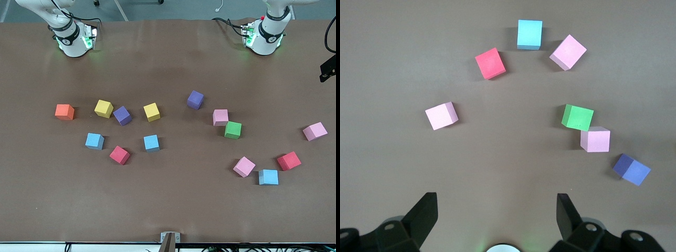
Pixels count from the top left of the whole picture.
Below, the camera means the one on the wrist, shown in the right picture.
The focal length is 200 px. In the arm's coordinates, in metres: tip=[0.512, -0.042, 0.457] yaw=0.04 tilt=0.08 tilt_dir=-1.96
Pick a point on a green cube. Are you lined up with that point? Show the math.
Green cube: pixel (577, 117)
Going straight down, the gripper lands at: (511, 124)
Error right in the picture ≈ 0.183 m
Error up in the picture ≈ 0.025 m
Picture right, in the arm's axes = (cos(yaw), sin(yaw)) = (cos(0.04), sin(0.04)) = (0.999, 0.040)
Picture up, in the arm's axes = (-sin(yaw), cos(yaw)) = (-0.040, 0.999)
Move = error right · picture right + error up · picture up = 0.183 · (0.999, 0.040) + 0.025 · (-0.040, 0.999) = (0.182, 0.032) m
New position = tip + move = (0.512, -0.042) + (0.182, 0.032) = (0.694, -0.010) m
Length of the move = √(0.182² + 0.032²) = 0.185 m
Lined up (within 0.02 m)? 0.185 ≥ 0.02, so no
